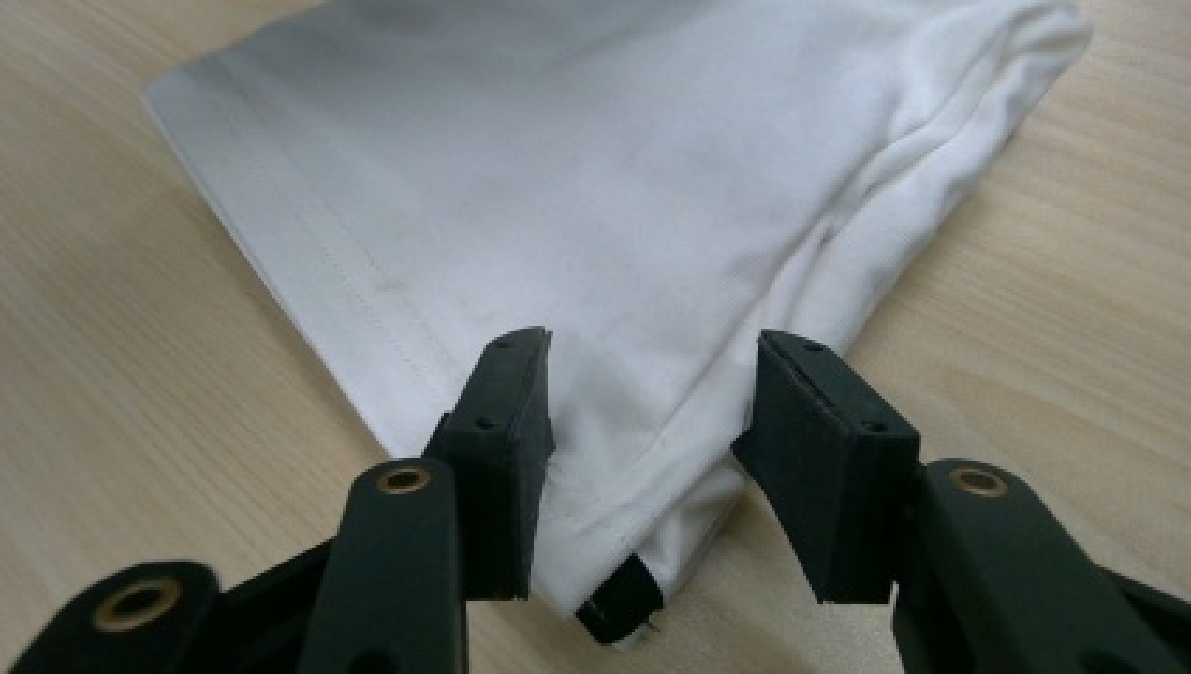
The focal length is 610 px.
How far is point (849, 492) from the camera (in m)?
0.070
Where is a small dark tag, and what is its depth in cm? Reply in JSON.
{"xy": [616, 613], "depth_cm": 9.1}
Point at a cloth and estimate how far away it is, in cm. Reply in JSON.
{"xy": [605, 169], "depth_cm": 14.9}
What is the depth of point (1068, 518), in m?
0.112
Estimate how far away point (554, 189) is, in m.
0.147
